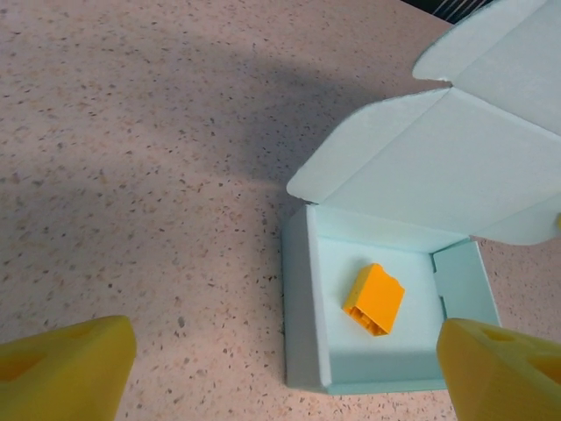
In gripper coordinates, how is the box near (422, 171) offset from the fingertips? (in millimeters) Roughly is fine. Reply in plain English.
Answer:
Estimate: 71 millimeters to the right, 10 millimeters up and 102 millimeters forward.
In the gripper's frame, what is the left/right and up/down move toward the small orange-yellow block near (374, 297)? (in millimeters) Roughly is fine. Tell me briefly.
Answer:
Move 61 millimeters to the right and 87 millimeters down.
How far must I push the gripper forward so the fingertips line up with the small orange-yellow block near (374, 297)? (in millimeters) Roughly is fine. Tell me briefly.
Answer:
About 115 millimeters along the axis.
